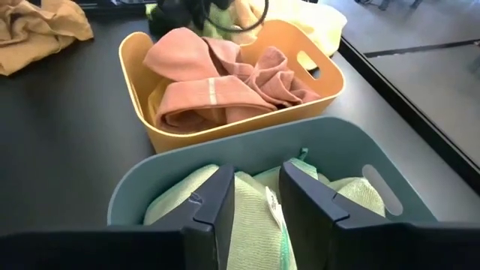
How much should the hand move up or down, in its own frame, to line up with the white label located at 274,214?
86 mm down
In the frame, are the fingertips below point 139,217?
no
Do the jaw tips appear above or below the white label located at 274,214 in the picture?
above
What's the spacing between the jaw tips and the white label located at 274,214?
roughly 122 mm
